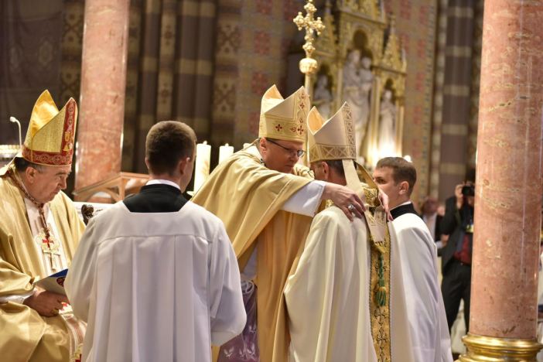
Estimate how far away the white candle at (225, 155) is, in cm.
614.5
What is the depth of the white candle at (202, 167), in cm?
615.6
